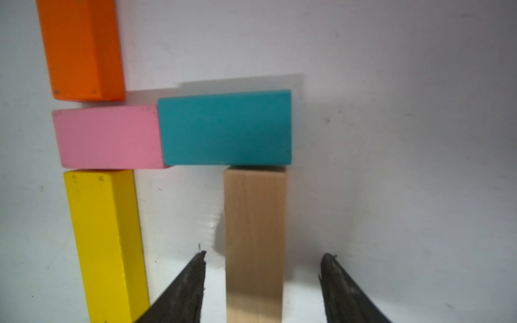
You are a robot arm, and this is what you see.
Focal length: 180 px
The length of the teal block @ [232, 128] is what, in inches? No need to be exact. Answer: 2
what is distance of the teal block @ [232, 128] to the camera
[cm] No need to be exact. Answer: 8
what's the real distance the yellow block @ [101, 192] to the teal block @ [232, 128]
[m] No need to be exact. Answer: 0.08
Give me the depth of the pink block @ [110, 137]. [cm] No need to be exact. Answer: 9
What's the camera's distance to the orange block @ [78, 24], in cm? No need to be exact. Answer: 8
